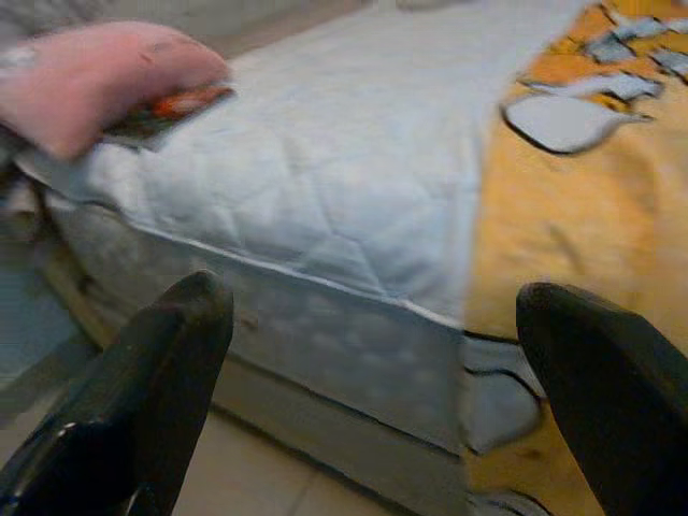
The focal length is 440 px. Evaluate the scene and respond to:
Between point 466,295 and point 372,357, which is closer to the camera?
point 466,295

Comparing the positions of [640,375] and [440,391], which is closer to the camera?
[640,375]

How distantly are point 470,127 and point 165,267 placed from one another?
0.461 metres

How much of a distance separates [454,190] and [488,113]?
0.166 m

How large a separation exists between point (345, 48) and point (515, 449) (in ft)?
2.828

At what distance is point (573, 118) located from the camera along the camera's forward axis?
1.352ft

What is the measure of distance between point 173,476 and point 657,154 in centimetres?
39.1

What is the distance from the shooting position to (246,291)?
510mm

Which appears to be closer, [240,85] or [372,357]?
[372,357]

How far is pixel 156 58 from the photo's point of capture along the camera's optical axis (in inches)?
30.74

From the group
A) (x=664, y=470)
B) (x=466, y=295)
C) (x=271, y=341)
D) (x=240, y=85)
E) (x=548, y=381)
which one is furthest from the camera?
(x=240, y=85)

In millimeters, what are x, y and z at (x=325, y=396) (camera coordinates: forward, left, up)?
(529, 21, -171)

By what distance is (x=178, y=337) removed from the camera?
70mm

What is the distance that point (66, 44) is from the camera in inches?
29.67

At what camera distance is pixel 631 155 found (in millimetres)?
338

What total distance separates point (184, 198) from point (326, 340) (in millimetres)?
273

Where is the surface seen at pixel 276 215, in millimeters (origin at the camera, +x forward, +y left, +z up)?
(460, 69, 42)

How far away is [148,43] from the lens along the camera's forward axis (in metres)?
0.779

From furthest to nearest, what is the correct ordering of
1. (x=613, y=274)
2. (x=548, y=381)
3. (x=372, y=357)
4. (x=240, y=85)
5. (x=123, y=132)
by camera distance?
1. (x=240, y=85)
2. (x=123, y=132)
3. (x=372, y=357)
4. (x=613, y=274)
5. (x=548, y=381)

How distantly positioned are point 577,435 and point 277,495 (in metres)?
0.837

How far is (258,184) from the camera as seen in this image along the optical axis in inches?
19.62

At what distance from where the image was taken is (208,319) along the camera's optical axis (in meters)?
0.083

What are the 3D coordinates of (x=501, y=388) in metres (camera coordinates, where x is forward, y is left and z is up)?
(0.345, -0.126, -0.106)
